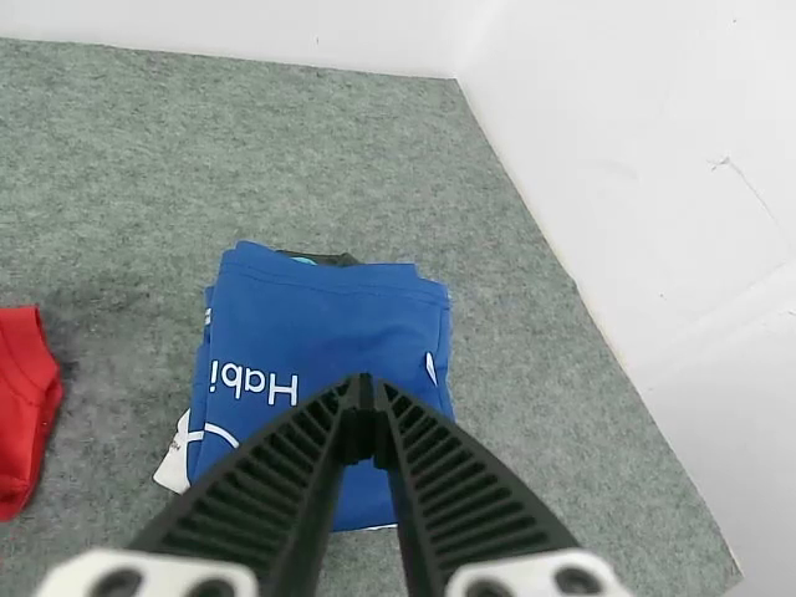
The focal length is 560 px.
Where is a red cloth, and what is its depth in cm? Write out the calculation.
Location: (31, 392)
Edge pixels: (31, 306), (31, 495)
Size in the image = 495 − 306 = 189 px
True size ≈ 10.4 cm
Distance from the camera = focal length × true size ÷ size in the image = 560 × 10.4 ÷ 189 = 30.8 cm
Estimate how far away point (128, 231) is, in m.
0.405
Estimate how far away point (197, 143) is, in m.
0.474
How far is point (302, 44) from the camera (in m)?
0.572
